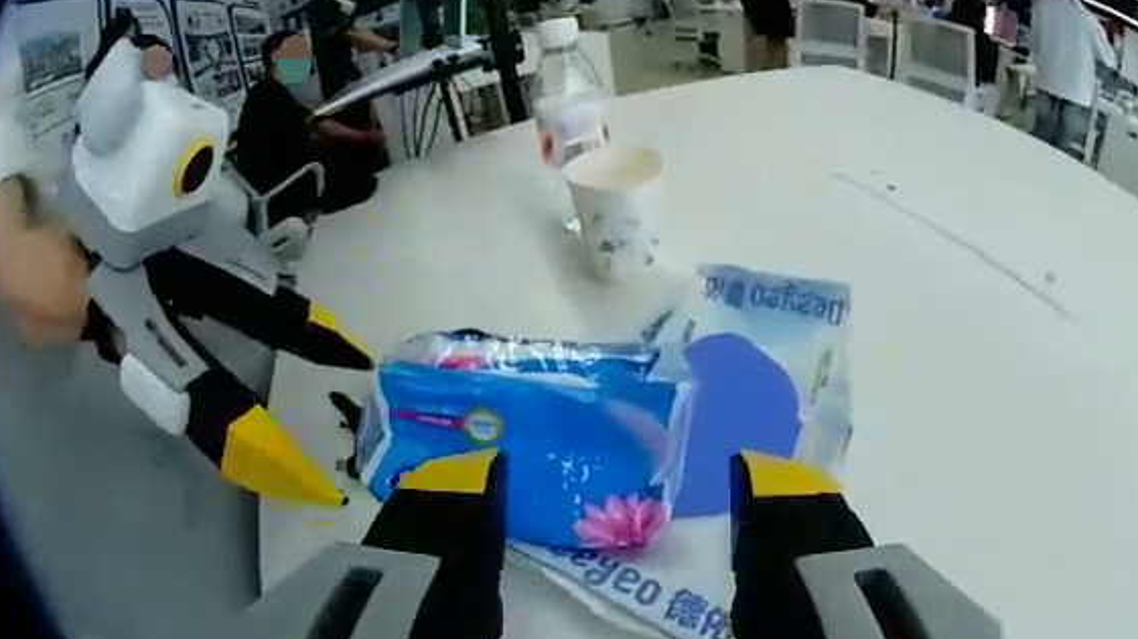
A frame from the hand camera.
Work out how far the blue plastic package is from the camera's viewpoint. Give it in centimetres. Leave out the unit.
16.7
For my lab report, what is the width of the paper cup, in centimetres? Leave out the unit.
5.2
Check the length of the paper cup. Give it in centimetres. Leave out the unit.
9.0
Let me check the distance from the paper cup near column 615, row 181 to the blue plastic package near column 587, row 418. Give it in centimetres. Leave out the unit.
14.8
